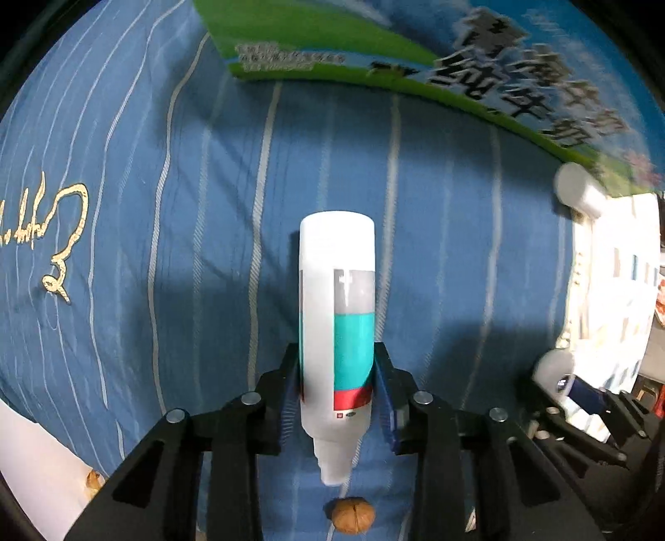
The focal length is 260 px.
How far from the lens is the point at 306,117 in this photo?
0.107 m

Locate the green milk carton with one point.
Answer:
(332,54)

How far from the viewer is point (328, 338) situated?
0.301 ft

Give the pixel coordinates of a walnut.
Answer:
(352, 514)

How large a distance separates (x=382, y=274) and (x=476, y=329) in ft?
0.209

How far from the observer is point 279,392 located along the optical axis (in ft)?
0.263

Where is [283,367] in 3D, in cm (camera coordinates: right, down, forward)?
(-2.0, 3.3, 9.6)

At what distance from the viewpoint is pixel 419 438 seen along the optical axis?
63 mm

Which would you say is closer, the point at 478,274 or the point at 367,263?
the point at 367,263

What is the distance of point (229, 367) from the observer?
122mm

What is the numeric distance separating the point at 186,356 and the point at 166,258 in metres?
0.054

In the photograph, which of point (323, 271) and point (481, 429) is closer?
point (481, 429)

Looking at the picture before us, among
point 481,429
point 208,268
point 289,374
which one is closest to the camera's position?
point 481,429

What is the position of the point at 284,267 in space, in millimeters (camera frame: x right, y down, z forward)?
(-23, -7, 117)

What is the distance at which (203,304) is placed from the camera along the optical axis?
0.386 feet

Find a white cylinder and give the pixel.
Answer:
(577, 192)

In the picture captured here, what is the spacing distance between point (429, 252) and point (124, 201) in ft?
0.578

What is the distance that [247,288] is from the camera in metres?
0.117

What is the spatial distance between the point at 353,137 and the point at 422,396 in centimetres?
11.7

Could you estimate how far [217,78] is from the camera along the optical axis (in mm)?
102

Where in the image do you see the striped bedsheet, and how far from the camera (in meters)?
(187, 250), 0.114 meters

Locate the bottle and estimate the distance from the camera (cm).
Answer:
(336, 316), 9.1 cm
